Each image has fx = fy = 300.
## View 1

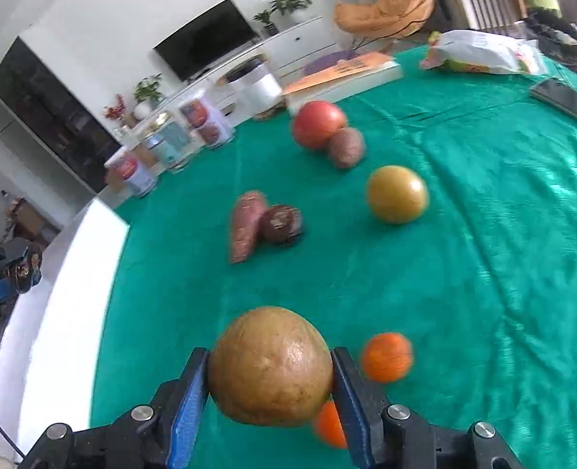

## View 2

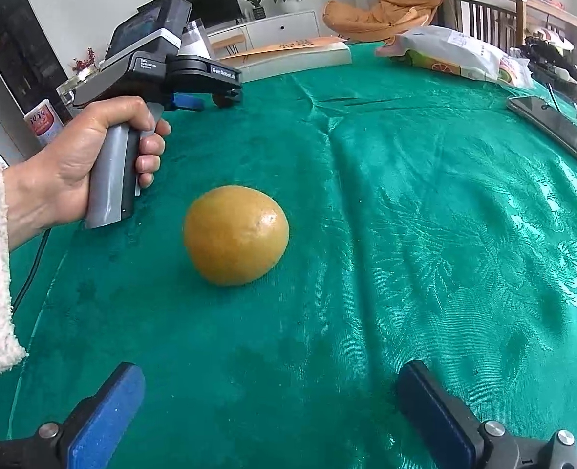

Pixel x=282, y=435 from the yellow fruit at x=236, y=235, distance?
Approximately 8.6 centimetres.
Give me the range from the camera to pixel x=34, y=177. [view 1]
Approximately 325.6 centimetres.
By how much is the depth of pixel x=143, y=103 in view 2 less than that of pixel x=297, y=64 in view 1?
225.7 centimetres.
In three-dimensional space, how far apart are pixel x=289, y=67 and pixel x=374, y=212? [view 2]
Approximately 31.5 centimetres.
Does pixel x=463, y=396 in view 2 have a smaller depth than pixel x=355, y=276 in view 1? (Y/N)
Y.
